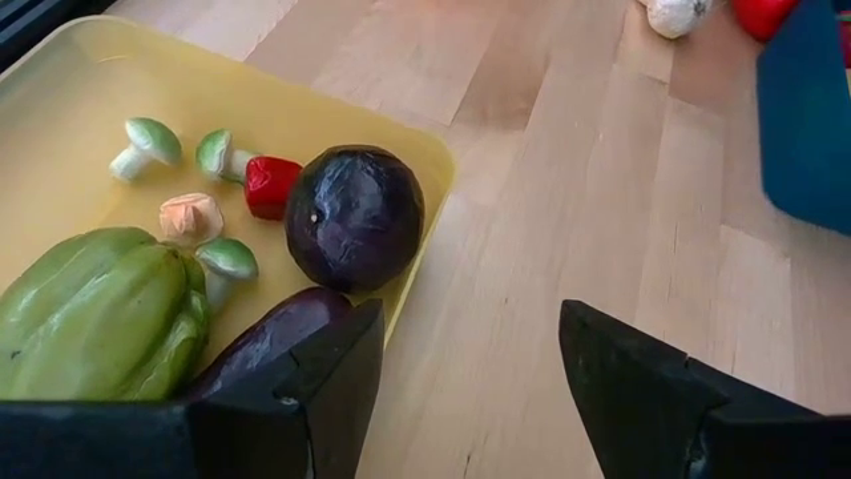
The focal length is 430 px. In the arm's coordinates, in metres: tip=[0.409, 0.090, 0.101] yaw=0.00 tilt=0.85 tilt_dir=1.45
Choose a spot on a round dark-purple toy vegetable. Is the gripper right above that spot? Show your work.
Round dark-purple toy vegetable: pixel (355, 216)
Going straight down, the gripper lands at: (420, 392)
Offset right in the picture ≈ -0.034 m
Offset up in the picture ≈ 0.059 m
Picture right, in the arm's axes = (cos(yaw), sin(yaw)) = (cos(0.00), sin(0.00)) = (1.000, 0.000)
Picture up, in the arm's axes = (-sin(yaw), cos(yaw)) = (0.000, 1.000)
Move = offset right · picture right + offset up · picture up = -0.034 · (1.000, 0.000) + 0.059 · (0.000, 1.000) = (-0.034, 0.059) m
Target = tip + move = (0.409, 0.090) + (-0.034, 0.059) = (0.375, 0.149) m
Length of the move = √((-0.034)² + 0.059²) = 0.068 m
Lined up (within 0.02 m)? 0.068 ≥ 0.02, so no
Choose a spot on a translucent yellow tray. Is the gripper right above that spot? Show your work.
Translucent yellow tray: pixel (60, 112)
Going straight down, the gripper lands at: (420, 392)
Offset right in the picture ≈ -0.206 m
Offset up in the picture ≈ 0.144 m
Picture right, in the arm's axes = (cos(yaw), sin(yaw)) = (cos(0.00), sin(0.00)) = (1.000, 0.000)
Picture up, in the arm's axes = (-sin(yaw), cos(yaw)) = (0.000, 1.000)
Move = offset right · picture right + offset up · picture up = -0.206 · (1.000, 0.000) + 0.144 · (0.000, 1.000) = (-0.206, 0.144) m
Target = tip + move = (0.409, 0.090) + (-0.206, 0.144) = (0.203, 0.234) m
Length of the move = √((-0.206)² + 0.144²) = 0.251 m
Lined up (within 0.02 m)? 0.251 ≥ 0.02, so no
